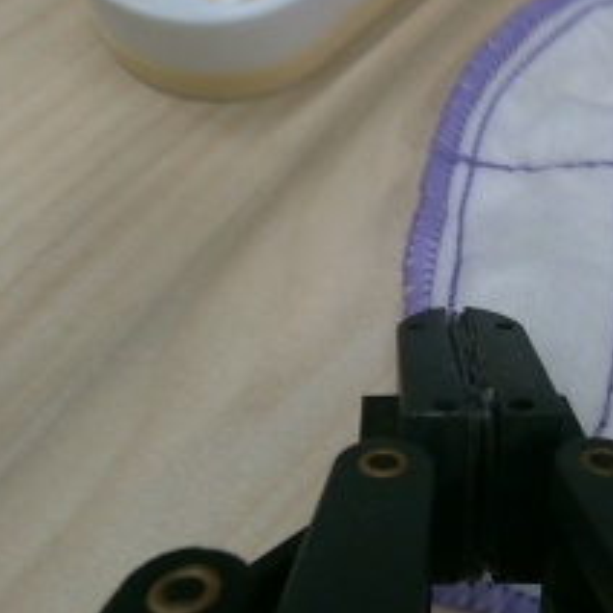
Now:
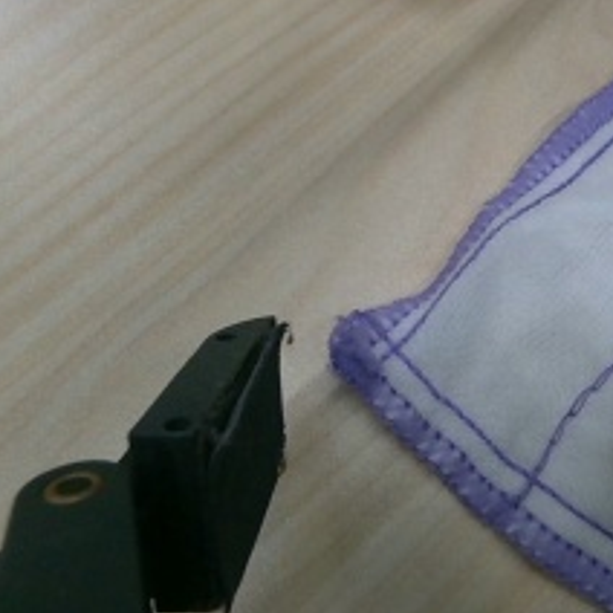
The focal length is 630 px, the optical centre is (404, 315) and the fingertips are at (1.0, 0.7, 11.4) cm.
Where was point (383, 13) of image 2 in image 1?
[193, 144]
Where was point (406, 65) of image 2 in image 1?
[220, 196]
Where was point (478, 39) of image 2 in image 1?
[290, 163]
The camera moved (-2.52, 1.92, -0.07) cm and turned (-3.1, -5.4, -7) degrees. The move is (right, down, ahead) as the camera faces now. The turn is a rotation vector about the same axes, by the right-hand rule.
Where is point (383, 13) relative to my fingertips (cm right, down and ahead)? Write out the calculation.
Same point in image 1: (193, 144)
Lens distortion: small
With the camera's turn undone = (193, 144) rotated by (3.1, 5.4, 7) degrees = (278, 91)
Disparity in x = 278 - 383 = -105 px
Pixels from centre = 278 - 404 = -126 px
Depth = (focal length * move right - pixels from centre * move ahead) / disparity = (630 * (-2.52) - (-126) * (-0.07)) / (-105) = (-1587.6 - 8.82) / (-105) = -1596.42 / (-105) = 15.2 cm
Right of the camera = (x - centre x) * depth / focal length = (383 - 404) * 15.2 / 630 = -0.5 cm
Down from the camera = (y - centre y) * depth / focal length = (13 - 315) * 15.2 / 630 = -7.3 cm
From the fingertips = (right, down, depth) - fingertips = (-0.5, -7.3, 15.2) - (1.0, 0.7, 11.4) = (-1.5, -8.0, 3.8) cm
Between the fingers? no
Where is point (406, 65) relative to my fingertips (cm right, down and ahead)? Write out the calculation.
Same point in image 1: (220, 196)
Lens distortion: small
With the camera's turn undone = (220, 196) rotated by (3.1, 5.4, 7) degrees = (299, 145)
Disparity in x = 299 - 406 = -107 px
Pixels from centre = 299 - 404 = -105 px
Depth = (focal length * move right - pixels from centre * move ahead) / disparity = (630 * (-2.52) - (-105) * (-0.07)) / (-107) = (-1587.6 - 7.35) / (-107) = -1594.95 / (-107) = 14.9 cm
Right of the camera = (x - centre x) * depth / focal length = (406 - 404) * 14.9 / 630 = 0.0 cm
Down from the camera = (y - centre y) * depth / focal length = (65 - 315) * 14.9 / 630 = -5.9 cm
From the fingertips = (right, down, depth) - fingertips = (0.0, -5.9, 14.9) - (1.0, 0.7, 11.4) = (-1.0, -6.6, 3.5) cm
Between the fingers? no
